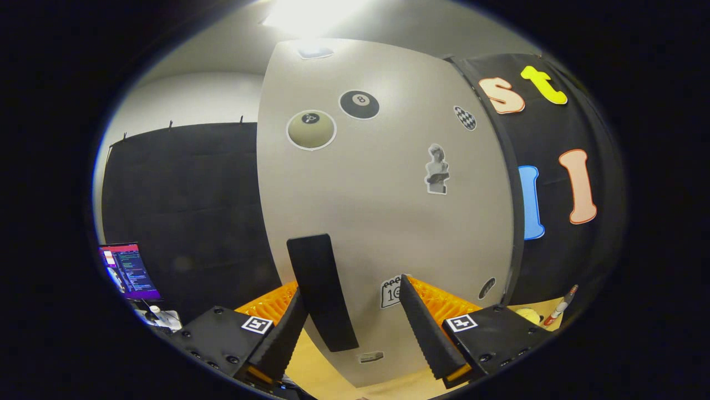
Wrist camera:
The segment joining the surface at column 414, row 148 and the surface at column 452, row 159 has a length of 6.0 cm.
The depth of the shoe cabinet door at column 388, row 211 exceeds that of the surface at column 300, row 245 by 4.0 cm.
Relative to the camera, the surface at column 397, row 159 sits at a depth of 16.8 cm.
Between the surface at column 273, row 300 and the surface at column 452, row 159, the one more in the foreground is the surface at column 273, row 300.
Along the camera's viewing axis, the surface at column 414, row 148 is 17.6 cm out.
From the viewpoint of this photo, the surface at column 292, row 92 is 13.7 cm away.
